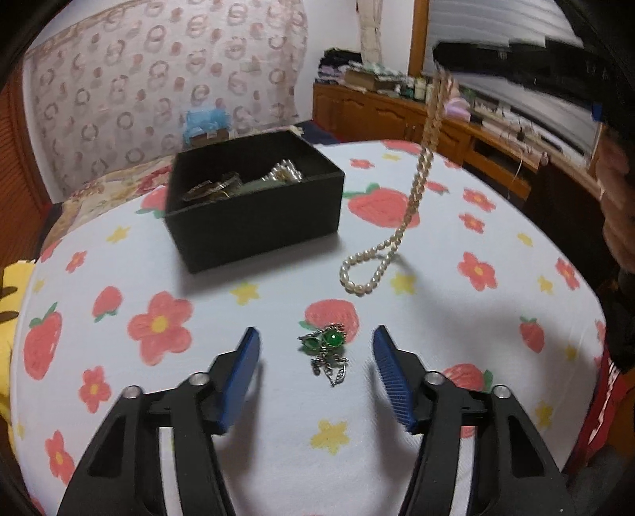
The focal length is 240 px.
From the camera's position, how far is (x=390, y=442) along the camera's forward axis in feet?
0.34

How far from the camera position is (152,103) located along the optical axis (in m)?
1.19

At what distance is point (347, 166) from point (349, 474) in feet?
1.05

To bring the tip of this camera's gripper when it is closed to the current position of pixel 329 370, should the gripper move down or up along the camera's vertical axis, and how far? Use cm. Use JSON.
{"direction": "down", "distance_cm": 2.3}

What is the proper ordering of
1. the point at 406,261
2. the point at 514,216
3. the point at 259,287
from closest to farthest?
1. the point at 259,287
2. the point at 406,261
3. the point at 514,216

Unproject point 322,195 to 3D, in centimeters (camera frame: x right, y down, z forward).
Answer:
(0.4, -5.4, 17.1)

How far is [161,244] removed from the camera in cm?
19.2

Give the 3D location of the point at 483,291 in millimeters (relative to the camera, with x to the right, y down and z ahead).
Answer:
(141, 18, 173)

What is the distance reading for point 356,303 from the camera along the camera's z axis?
0.16m

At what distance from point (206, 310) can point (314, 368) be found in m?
0.08

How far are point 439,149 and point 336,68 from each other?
120.8 centimetres

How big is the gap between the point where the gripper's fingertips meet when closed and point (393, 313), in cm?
5.9

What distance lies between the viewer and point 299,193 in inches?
6.36

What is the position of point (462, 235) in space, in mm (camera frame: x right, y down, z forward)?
(150, -35, 219)

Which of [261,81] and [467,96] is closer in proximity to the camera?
[467,96]

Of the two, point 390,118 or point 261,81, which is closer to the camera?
point 390,118

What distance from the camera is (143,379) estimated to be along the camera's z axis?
11.4 centimetres

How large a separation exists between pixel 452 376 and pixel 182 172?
293 millimetres

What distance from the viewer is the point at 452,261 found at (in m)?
0.19

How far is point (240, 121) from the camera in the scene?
1.70m

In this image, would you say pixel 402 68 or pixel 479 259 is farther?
pixel 402 68

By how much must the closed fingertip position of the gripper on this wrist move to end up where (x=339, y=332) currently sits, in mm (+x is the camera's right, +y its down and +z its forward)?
(13, 2, 10)

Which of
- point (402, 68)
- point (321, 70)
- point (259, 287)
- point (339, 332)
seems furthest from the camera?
point (321, 70)

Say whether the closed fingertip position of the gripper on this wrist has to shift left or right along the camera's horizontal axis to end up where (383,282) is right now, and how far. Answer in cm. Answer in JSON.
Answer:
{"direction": "right", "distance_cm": 4.9}

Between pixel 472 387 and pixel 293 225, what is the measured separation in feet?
0.56

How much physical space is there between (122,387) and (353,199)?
0.26 m

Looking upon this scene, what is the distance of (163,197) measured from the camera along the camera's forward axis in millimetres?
247
